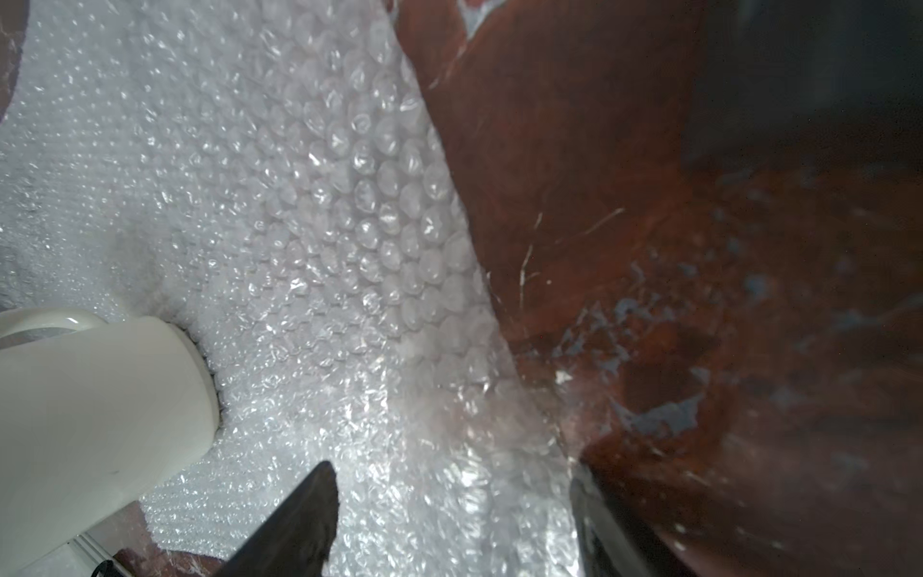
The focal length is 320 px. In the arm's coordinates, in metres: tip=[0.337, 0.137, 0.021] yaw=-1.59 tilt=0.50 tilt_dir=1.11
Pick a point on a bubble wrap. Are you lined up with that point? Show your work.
Bubble wrap: pixel (229, 191)
Spot straight below the gripper: (474, 439)
Offset right in the image ≈ -0.112 m
Offset up in the image ≈ 0.076 m
Image right, in the arm's axes = (cos(yaw), sin(yaw)) = (cos(-1.59), sin(-1.59)) = (-0.019, -1.000)
Image up, in the arm's axes = (-sin(yaw), cos(yaw)) = (1.000, -0.019)
Move = offset right * image right + offset up * image up = -0.112 * (-0.019, -1.000) + 0.076 * (1.000, -0.019) = (0.078, 0.111) m
Target = tip + move = (0.337, 0.137) + (0.078, 0.111) = (0.415, 0.248) m
Length of the move = sqrt(0.078^2 + 0.111^2) = 0.136 m
Lined up (within 0.02 m)? 0.136 >= 0.02, so no
